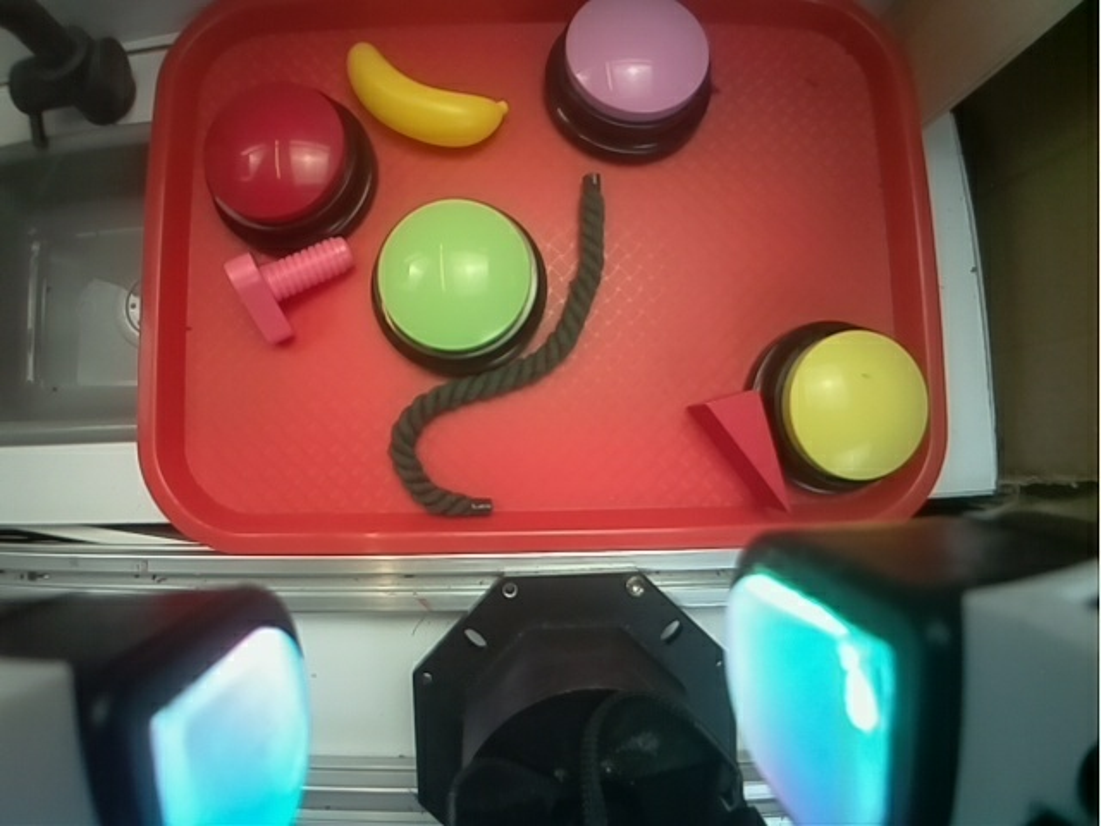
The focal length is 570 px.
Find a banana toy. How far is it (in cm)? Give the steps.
Location: (425, 98)
Edges: (348, 73), (490, 134)
Size in the image = sqrt((490 - 348)^2 + (134 - 73)^2) = 155 px
Real size ≈ 8.0 cm
Depth = focal length * real size / size in the image = 570 * 8.0 / 155 = 29.4 cm
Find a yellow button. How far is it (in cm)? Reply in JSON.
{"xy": [855, 403], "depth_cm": 25.9}
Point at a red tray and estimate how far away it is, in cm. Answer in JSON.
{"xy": [690, 482], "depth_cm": 28.8}
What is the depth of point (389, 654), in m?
0.28
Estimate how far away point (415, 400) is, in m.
0.28
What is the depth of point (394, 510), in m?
0.29
